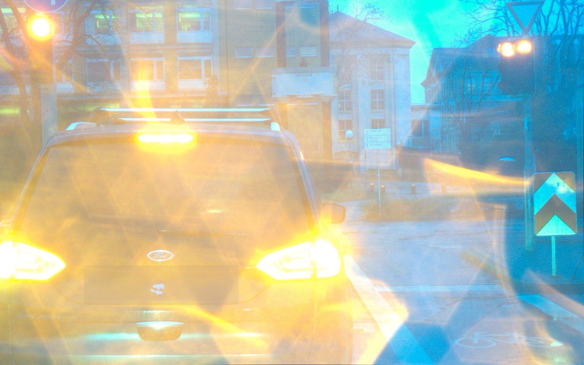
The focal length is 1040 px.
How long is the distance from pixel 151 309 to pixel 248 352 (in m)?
0.48

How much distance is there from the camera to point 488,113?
41.1ft

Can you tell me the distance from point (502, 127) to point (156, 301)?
8509mm

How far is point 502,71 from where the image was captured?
12.5 metres

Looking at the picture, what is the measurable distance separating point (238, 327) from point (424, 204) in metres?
8.19

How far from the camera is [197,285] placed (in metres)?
4.71

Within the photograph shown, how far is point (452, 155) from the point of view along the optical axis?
12.6 metres

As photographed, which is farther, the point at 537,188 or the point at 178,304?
the point at 537,188

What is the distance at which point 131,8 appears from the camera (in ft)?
41.8

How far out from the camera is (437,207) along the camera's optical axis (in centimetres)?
1271

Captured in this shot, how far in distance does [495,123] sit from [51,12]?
550 cm

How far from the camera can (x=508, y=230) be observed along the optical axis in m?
12.5

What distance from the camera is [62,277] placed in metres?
4.75

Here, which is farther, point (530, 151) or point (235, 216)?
point (530, 151)

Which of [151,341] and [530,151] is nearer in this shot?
[151,341]

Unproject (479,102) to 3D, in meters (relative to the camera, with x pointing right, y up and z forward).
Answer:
(2.29, 0.91, 12.56)

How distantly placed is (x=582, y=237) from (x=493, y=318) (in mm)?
1428

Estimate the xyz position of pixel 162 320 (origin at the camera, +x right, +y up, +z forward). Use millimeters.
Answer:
(-575, -634, 4700)

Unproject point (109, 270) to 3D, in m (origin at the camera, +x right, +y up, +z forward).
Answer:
(-0.82, -0.42, 4.75)

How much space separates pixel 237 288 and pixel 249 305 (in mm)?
95

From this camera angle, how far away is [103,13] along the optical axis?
12.7 metres
